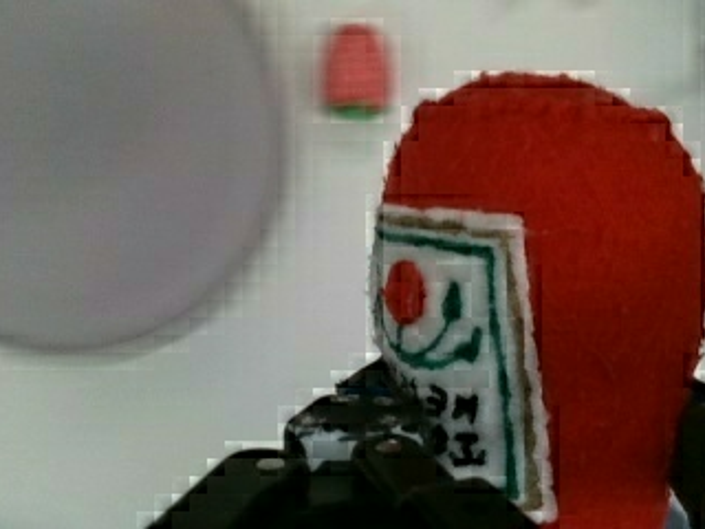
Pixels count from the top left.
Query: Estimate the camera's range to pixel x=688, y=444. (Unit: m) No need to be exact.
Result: The depth is 0.13 meters.
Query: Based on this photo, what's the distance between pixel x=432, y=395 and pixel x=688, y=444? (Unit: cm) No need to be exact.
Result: 5 centimeters
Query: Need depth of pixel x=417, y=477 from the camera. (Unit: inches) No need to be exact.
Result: It's about 4 inches away.
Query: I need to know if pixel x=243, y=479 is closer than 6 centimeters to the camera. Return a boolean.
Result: false
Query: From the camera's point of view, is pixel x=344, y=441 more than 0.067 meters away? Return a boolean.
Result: true
